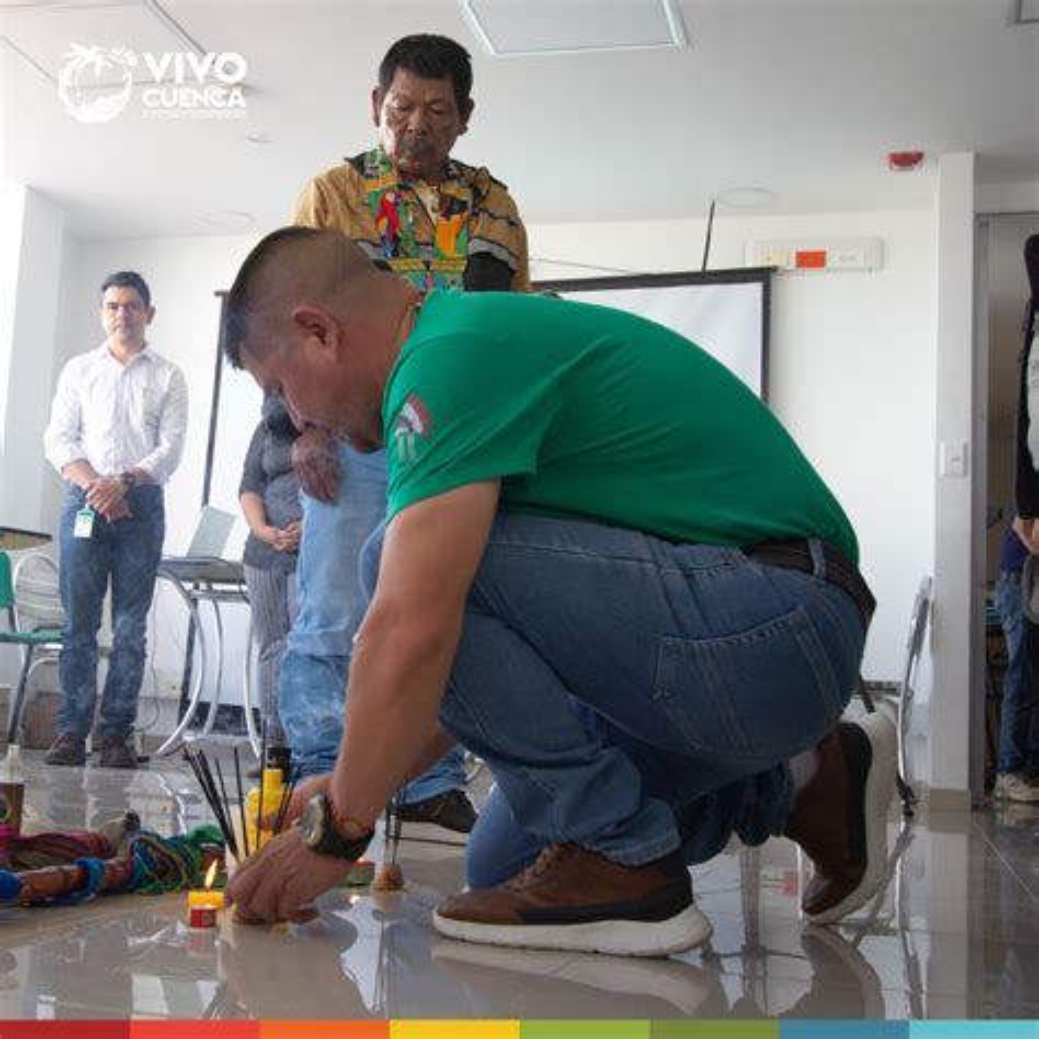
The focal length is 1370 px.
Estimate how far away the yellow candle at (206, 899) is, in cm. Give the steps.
Endpoints: (187, 898), (224, 900)
Actual span ≈ 3.9 cm
Apparent span = √((224 - 187)² + (900 - 898)²) = 37 px
Distance = focal length · actual span / apparent span = 1370 · 3.9 / 37 = 144.4 cm
